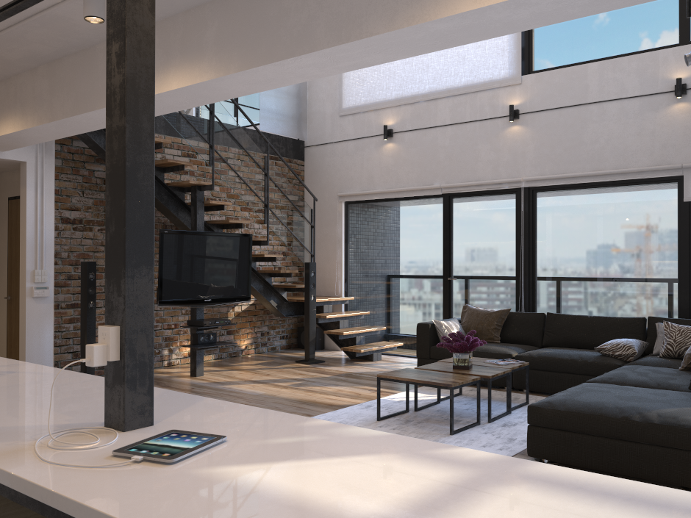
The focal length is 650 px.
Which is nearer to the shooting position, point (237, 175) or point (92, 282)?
point (92, 282)

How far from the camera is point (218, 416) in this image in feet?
6.59

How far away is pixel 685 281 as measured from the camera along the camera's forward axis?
6.29m

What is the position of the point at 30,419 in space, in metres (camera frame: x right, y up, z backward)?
(-0.95, -0.48, -1.97)

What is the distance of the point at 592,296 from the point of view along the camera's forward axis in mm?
6882

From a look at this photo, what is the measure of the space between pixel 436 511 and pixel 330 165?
801 cm

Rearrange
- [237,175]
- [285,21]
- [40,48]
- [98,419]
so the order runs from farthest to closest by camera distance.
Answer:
1. [237,175]
2. [40,48]
3. [285,21]
4. [98,419]

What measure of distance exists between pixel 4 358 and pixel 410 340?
566 centimetres

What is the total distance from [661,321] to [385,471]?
5.27m

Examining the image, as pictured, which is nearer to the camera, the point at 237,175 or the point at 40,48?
the point at 40,48

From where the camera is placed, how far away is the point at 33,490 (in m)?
1.40

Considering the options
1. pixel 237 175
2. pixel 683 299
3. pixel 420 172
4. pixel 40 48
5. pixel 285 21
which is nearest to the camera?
pixel 285 21

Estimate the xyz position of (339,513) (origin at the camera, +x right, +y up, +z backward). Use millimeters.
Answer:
(-10, -480, -1230)

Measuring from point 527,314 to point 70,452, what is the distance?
18.9 feet

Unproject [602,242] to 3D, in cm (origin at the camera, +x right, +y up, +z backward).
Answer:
(269, 17, -682)

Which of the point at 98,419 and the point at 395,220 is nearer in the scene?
the point at 98,419

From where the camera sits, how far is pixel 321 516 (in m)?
1.22

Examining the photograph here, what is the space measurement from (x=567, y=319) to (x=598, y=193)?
1.42 m

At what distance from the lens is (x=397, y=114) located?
8.35m

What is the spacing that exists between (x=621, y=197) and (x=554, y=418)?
12.2ft

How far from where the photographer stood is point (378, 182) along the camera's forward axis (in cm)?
852

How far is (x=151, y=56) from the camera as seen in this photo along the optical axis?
190cm

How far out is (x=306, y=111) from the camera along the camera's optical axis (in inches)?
366
